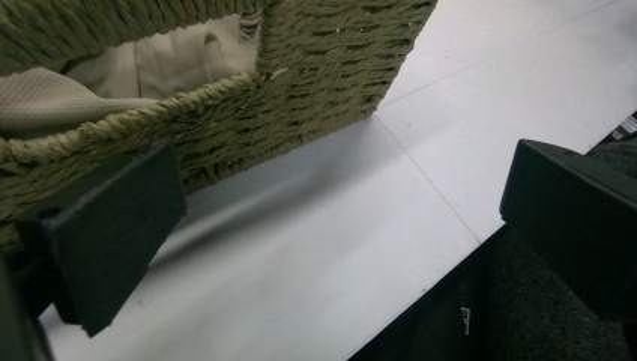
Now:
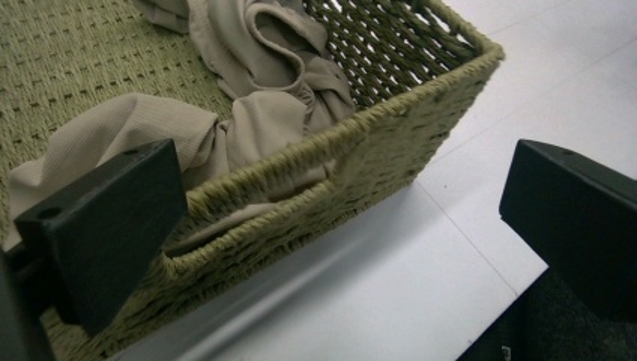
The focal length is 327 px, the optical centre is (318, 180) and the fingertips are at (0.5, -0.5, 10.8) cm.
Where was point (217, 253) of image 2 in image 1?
[85, 144]
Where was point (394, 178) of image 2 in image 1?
[348, 101]
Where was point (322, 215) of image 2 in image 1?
[256, 135]
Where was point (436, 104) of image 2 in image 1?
out of view
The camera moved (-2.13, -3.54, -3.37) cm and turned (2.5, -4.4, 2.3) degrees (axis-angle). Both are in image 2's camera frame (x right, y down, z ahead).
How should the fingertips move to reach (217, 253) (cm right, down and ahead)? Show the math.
Match in image 1: (85, 144)
Lens distortion: small
With the camera's turn undone = (85, 144) rotated by (-2.5, 4.4, -2.3) degrees = (121, 168)
Shift in x = 121 - 217 = -96 px
Pixels from centre = 121 - 318 = -197 px
Depth = (focal length * move right - pixels from centre * move ahead) / shift = (327 * (-2.13) - (-197) * (-3.37)) / (-96) = (-696.51 - 663.89) / (-96) = -1360.4 / (-96) = 14.2 cm
Right of the camera = (x - centre x) * depth / focal length = (217 - 318) * 14.2 / 327 = -4.4 cm
Down from the camera = (y - centre y) * depth / focal length = (253 - 180) * 14.2 / 327 = 3.2 cm
From the fingertips = (right, down, depth) - fingertips = (-4.4, 3.2, 14.2) - (0.5, -0.5, 10.8) = (-4.9, 3.7, 3.4) cm
Between the fingers? no
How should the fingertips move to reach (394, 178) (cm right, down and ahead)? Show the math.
Match in image 1: (348, 101)
Lens distortion: small
With the camera's turn undone = (348, 101) rotated by (-2.5, 4.4, -2.3) degrees = (370, 114)
Shift in y = 114 - 178 = -64 px
Pixels from centre = 114 - 180 = -66 px
Depth = (focal length * move down - pixels from centre * move ahead) / shift = (327 * (-3.54) - (-66) * (-3.37)) / (-64) = (-1157.58 - 222.42) / (-64) = -1380 / (-64) = 21.6 cm
Right of the camera = (x - centre x) * depth / focal length = (394 - 318) * 21.6 / 327 = 5.0 cm
Down from the camera = (y - centre y) * depth / focal length = (178 - 180) * 21.6 / 327 = -0.1 cm
From the fingertips = (right, down, depth) - fingertips = (5.0, -0.1, 21.6) - (0.5, -0.5, 10.8) = (4.5, 0.4, 10.8) cm
Between the fingers? no
